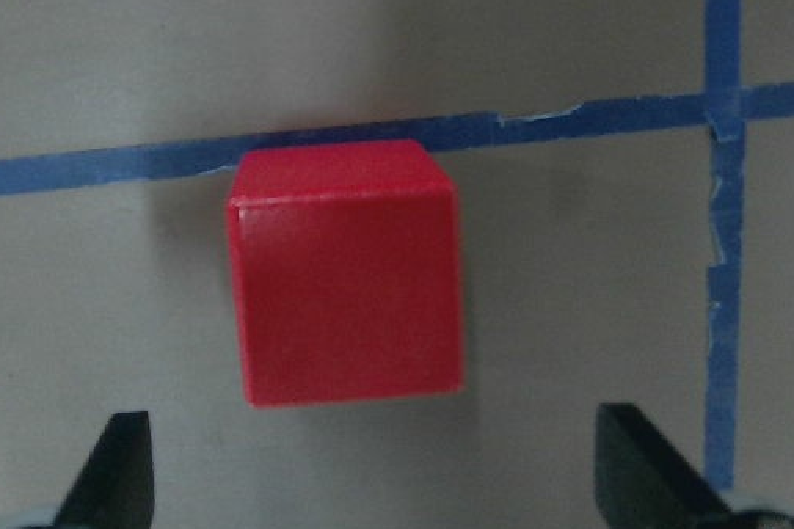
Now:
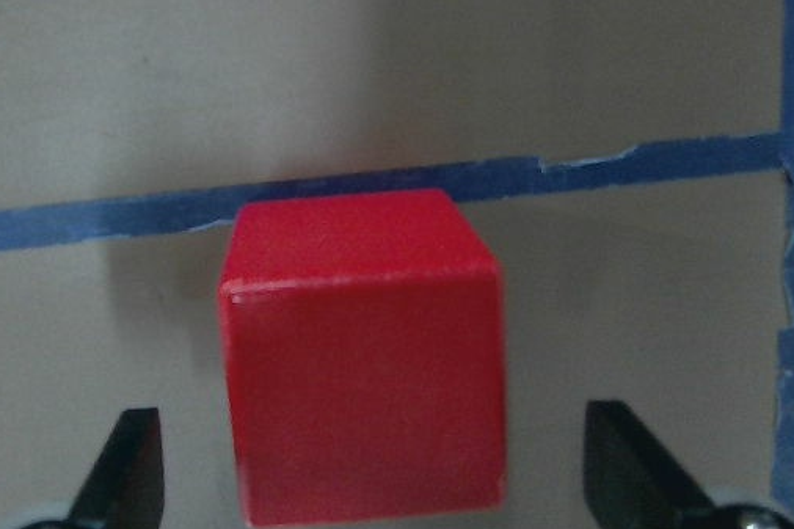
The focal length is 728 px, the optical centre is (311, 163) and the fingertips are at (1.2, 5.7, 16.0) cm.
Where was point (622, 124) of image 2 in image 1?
[568, 85]
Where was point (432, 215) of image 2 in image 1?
[403, 154]
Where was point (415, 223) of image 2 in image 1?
[388, 159]
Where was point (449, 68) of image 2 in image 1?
[422, 36]
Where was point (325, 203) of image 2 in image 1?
[316, 149]
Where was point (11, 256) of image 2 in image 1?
[46, 196]
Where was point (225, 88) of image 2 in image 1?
[230, 52]
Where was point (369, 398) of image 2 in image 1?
[348, 294]
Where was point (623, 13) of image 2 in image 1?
out of view
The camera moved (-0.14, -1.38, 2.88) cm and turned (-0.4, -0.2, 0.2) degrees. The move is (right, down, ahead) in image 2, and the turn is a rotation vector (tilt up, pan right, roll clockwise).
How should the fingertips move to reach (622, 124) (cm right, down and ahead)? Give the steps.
In image 1: (568, 85)
Lens distortion: small
Without the rotation = (568, 85) rotated by (0.4, 0.2, -0.2) degrees = (571, 79)
Disparity in x = 571 − 622 = -51 px
Pixels from centre = 571 − 311 = 260 px
Depth = (focal length × move right − pixels from centre × move ahead) ÷ disparity = (728 × (-0.14) − 260 × 2.88) ÷ (-51) = (-101.92 − 748.8) ÷ (-51) = -850.72 ÷ (-51) = 16.7 cm
Right of the camera = (x − centre x) × depth ÷ focal length = (622 − 311) × 16.7 ÷ 728 = 7.1 cm
Down from the camera = (y − centre y) × depth ÷ focal length = (124 − 163) × 16.7 ÷ 728 = -0.9 cm
From the fingertips = (right, down, depth) − fingertips = (7.1, -0.9, 16.7) − (1.2, 5.7, 16.0) = (5.9, -6.6, 0.7) cm
Between the fingers? no
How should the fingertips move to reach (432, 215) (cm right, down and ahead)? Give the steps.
In image 1: (403, 154)
Lens distortion: small
Without the rotation = (403, 154) rotated by (0.4, 0.2, -0.2) degrees = (406, 149)
Disparity in y = 149 − 215 = -66 px
Pixels from centre = 149 − 163 = -14 px
Depth = (focal length × move down − pixels from centre × move ahead) ÷ disparity = (728 × (-1.38) − (-14) × 2.88) ÷ (-66) = (-1004.64 − (-40.32)) ÷ (-66) = -964.32 ÷ (-66) = 14.6 cm
Right of the camera = (x − centre x) × depth ÷ focal length = (432 − 311) × 14.6 ÷ 728 = 2.4 cm
Down from the camera = (y − centre y) × depth ÷ focal length = (215 − 163) × 14.6 ÷ 728 = 1.0 cm
From the fingertips = (right, down, depth) − fingertips = (2.4, 1.0, 14.6) − (1.2, 5.7, 16.0) = (1.2, -4.7, -1.4) cm
Between the fingers? no
